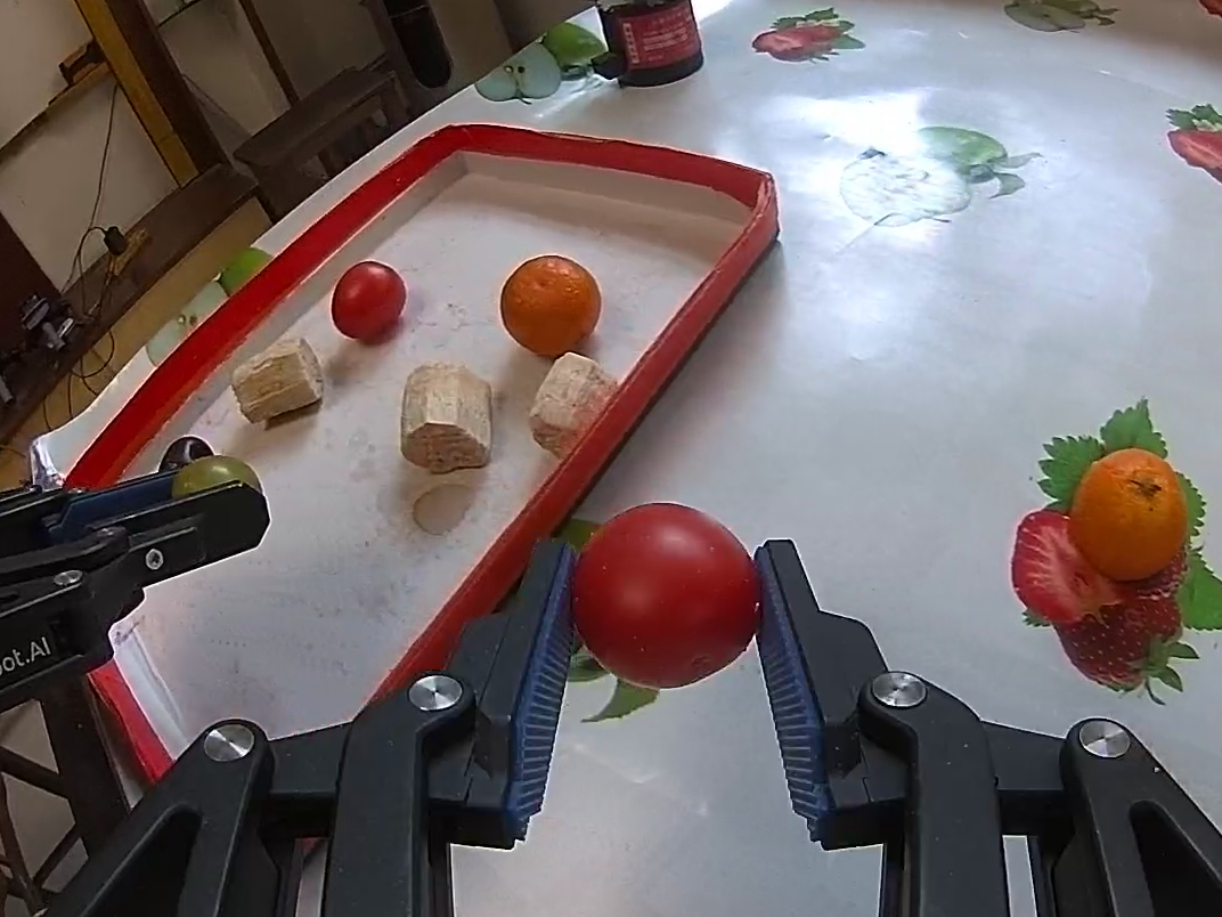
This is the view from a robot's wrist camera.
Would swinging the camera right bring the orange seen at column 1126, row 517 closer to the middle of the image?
yes
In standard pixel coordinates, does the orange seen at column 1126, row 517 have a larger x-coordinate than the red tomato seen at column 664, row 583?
yes
